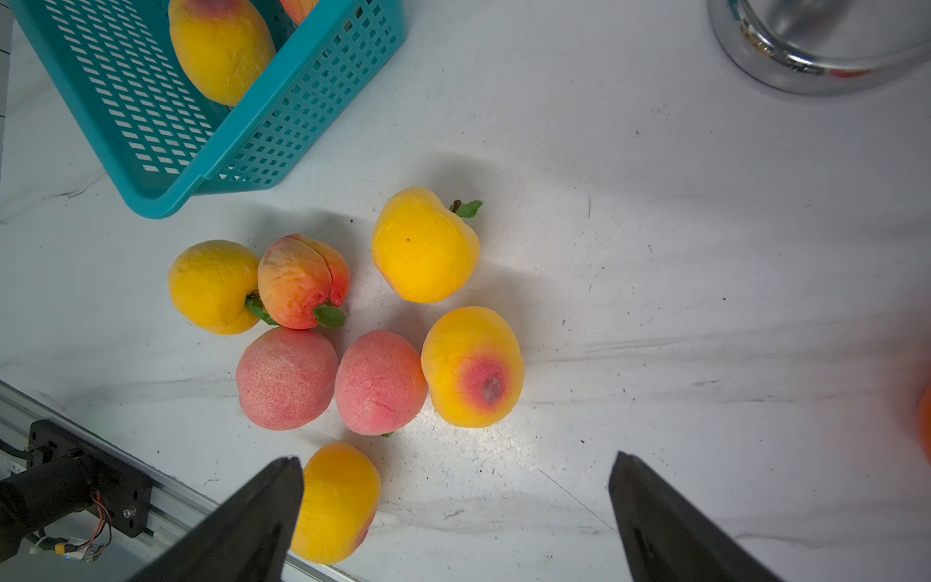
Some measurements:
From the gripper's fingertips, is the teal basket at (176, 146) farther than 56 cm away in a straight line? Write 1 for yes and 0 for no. 0
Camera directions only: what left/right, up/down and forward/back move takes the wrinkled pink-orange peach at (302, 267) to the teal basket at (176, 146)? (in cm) 12 left; 10 up; 3 forward
